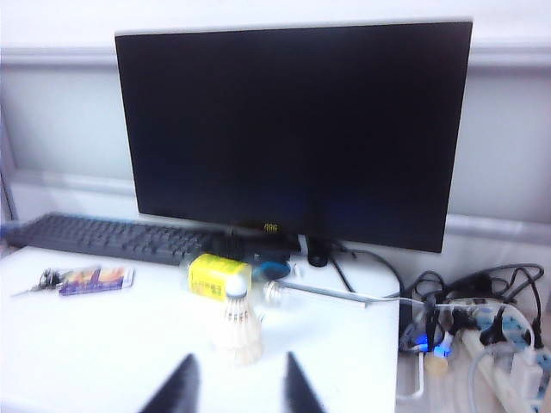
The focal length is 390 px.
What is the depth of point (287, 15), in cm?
67.5
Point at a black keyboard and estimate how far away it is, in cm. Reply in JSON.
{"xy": [161, 244], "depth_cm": 74.9}
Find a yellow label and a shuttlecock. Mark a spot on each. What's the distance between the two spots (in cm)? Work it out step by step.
Yellow label: pixel (211, 270), depth: about 60.4 cm
Shuttlecock: pixel (238, 340), depth: about 47.8 cm
Difference across the image: about 8.4 cm
Depth difference = 60.4 - 47.8 = 12.6 cm
Straight-line distance = sqrt(difference across the image^2 + depth difference^2) = sqrt(8.4^2 + 12.6^2) = 15.1 cm
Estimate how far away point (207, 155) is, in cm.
66.0
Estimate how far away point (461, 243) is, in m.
0.68
